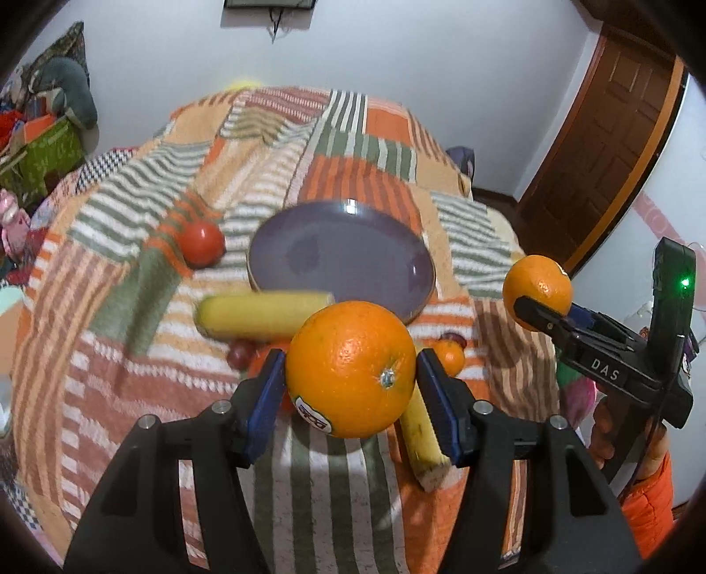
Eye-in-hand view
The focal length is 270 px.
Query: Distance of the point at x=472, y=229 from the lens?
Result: 38.9 cm
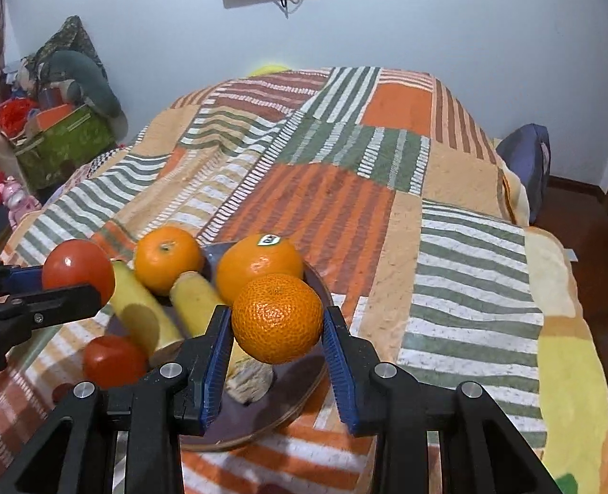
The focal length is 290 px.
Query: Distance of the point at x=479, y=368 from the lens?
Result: 17.5 cm
